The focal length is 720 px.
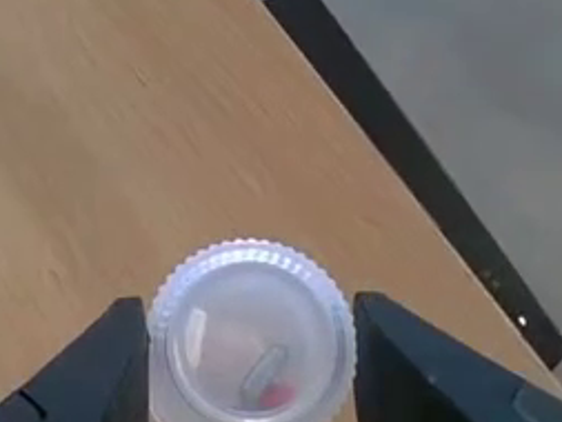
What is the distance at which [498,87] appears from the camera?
1.288 meters

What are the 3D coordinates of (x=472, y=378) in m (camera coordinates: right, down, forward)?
(0.020, 0.018, 0.081)

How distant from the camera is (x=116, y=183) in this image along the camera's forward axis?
0.175 meters

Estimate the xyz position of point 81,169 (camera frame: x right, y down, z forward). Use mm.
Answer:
(-50, -10, 175)

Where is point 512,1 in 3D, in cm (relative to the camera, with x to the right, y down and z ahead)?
(40.4, -37.3, 133.4)

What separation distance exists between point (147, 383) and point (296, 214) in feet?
0.298

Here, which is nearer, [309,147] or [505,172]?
[309,147]

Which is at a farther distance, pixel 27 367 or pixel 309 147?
pixel 309 147

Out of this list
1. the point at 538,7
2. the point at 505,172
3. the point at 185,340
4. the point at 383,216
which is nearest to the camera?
the point at 185,340

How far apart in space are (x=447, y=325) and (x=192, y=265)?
0.292 feet

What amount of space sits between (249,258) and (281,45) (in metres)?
0.096

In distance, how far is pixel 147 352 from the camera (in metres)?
0.092

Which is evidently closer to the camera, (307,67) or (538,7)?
(307,67)

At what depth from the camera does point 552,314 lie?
1.202 metres

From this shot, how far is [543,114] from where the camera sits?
1.288m

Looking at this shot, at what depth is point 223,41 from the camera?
189 millimetres

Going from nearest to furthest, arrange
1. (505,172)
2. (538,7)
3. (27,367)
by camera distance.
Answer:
(27,367) → (505,172) → (538,7)

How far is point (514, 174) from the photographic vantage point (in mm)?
1252

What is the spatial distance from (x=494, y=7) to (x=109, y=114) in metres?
1.265

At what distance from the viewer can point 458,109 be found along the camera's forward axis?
1266mm

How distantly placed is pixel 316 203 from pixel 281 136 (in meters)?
0.019

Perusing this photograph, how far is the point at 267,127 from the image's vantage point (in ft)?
0.605
